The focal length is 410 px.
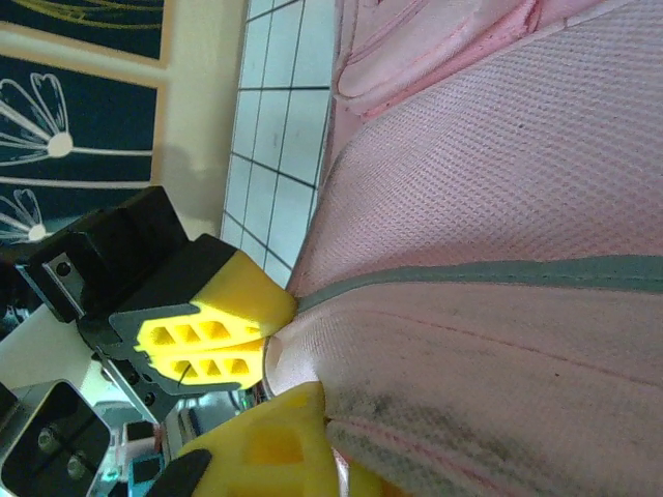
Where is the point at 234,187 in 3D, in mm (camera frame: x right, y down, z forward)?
(-155, -105, 659)

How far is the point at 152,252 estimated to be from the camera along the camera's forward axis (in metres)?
0.20

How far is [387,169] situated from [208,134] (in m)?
0.65

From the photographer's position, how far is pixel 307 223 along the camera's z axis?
1.458ft

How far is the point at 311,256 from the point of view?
0.596 feet

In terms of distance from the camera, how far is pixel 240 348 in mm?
169

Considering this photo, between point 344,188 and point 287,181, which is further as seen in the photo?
point 287,181

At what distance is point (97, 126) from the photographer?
65.1 centimetres

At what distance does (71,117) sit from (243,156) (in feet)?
0.91

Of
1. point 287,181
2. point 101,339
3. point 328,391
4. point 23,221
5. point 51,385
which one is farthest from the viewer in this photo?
point 23,221

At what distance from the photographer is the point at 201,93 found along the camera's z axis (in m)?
0.70

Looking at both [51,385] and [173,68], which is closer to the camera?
[51,385]

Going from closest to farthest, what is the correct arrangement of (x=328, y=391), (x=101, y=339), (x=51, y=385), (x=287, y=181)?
(x=328, y=391) < (x=51, y=385) < (x=101, y=339) < (x=287, y=181)

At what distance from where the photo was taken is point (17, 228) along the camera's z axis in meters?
0.64

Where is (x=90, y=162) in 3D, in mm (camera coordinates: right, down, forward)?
(-392, -148, 661)

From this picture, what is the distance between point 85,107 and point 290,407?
72.0 centimetres

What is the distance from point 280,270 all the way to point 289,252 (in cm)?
3.5

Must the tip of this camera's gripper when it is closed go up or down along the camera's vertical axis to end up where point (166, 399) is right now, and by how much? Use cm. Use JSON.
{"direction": "down", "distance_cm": 3.9}

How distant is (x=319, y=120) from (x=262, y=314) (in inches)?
12.10

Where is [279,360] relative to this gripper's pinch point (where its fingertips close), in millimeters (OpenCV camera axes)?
(-21, 5, 57)

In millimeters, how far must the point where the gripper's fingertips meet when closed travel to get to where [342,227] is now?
89

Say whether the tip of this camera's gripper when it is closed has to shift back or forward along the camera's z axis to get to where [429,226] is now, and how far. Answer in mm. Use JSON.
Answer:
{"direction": "forward", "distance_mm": 43}

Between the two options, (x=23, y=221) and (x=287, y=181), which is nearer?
(x=287, y=181)

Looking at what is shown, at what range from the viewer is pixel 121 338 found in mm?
172

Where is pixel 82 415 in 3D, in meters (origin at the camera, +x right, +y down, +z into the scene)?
(-0.101, 0.066, 0.164)

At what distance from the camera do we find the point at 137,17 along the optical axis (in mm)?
629

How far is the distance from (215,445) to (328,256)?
0.365ft
